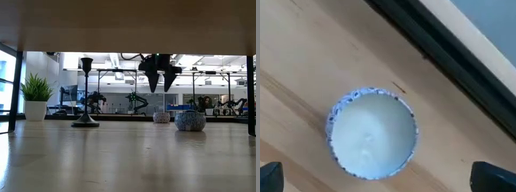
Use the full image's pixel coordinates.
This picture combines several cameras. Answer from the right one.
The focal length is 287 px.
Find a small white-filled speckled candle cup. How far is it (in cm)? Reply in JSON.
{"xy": [372, 133], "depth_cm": 19.4}
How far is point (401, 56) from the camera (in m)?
0.216
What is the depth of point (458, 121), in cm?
22.9
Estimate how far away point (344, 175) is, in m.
0.223
